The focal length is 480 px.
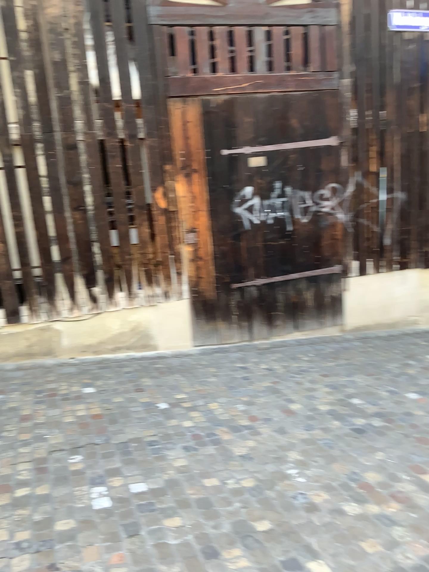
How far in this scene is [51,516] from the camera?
2385mm

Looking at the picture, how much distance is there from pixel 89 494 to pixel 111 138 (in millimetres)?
3149

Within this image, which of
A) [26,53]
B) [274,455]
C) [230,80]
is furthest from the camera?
[230,80]

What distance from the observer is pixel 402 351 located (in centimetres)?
495

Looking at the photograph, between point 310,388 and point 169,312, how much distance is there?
167 centimetres

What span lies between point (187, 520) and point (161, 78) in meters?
3.81

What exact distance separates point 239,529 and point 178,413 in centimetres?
134

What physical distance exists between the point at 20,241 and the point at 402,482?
144 inches

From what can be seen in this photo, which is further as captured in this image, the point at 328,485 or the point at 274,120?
the point at 274,120

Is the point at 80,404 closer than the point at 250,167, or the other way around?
the point at 80,404

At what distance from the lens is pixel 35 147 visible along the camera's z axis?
431 centimetres

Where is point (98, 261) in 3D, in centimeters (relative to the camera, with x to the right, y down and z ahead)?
(-114, -22, 464)

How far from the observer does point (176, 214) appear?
15.6ft

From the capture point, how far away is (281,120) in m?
4.90

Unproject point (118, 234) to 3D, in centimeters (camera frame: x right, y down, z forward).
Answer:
(-95, -49, 464)

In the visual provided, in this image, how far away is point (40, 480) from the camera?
269 centimetres

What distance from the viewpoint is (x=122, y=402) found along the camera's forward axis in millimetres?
3732

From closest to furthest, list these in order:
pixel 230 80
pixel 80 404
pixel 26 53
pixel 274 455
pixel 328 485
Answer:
pixel 328 485
pixel 274 455
pixel 80 404
pixel 26 53
pixel 230 80

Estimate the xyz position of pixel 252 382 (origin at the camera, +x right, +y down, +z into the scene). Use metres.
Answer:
(0.33, 0.87, 4.21)

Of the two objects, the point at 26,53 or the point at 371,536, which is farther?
the point at 26,53

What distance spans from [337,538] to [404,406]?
170cm

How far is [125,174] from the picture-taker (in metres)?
4.56

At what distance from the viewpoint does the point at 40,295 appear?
4.52 m
